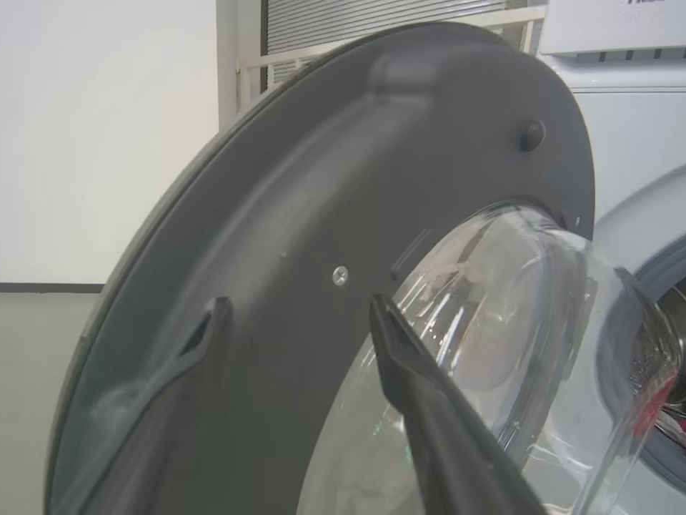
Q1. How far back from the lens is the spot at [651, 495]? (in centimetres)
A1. About 42.3 centimetres.

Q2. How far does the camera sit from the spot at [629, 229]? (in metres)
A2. It's roughly 0.397 metres from the lens.

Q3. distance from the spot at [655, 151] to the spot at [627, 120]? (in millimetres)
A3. About 40 millimetres, straight-line.

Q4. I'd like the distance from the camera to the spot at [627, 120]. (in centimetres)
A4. 37.1 centimetres or so.

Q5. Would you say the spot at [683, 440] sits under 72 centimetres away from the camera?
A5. yes

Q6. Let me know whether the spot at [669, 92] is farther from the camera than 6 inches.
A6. yes

